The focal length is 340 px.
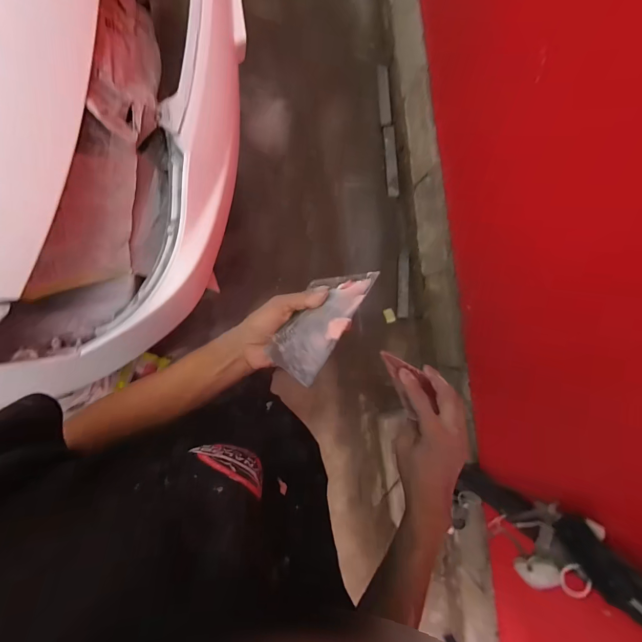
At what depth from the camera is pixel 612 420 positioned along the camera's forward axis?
3.004 ft

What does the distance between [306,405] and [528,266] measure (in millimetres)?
1095

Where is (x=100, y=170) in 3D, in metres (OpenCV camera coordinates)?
(-0.327, -0.223, 0.502)

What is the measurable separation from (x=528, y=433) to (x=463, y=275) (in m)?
0.624

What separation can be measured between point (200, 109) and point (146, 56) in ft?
0.478

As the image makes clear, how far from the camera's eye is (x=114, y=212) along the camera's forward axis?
554 mm

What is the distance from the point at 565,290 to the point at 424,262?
560mm

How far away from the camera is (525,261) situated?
3.875ft

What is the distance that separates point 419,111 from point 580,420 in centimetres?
129.9

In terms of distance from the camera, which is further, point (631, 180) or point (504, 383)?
point (504, 383)

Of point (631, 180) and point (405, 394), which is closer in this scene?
point (405, 394)

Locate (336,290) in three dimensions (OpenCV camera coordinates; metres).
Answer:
(0.018, -0.036, 0.396)

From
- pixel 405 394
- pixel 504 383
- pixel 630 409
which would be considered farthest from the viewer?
pixel 504 383

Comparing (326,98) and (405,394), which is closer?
(405,394)

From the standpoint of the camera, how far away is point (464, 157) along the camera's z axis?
1196 millimetres

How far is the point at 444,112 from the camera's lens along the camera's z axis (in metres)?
1.231

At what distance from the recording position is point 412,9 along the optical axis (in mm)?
1396

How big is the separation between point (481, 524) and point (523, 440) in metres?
0.385

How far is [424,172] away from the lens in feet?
4.772

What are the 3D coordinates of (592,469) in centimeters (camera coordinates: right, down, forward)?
(79.6, 43.6, 99.4)

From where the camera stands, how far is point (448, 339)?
4.729 feet

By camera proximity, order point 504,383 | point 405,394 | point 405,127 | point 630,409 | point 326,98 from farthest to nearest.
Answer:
1. point 326,98
2. point 405,127
3. point 504,383
4. point 630,409
5. point 405,394

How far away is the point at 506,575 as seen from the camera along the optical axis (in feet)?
4.118
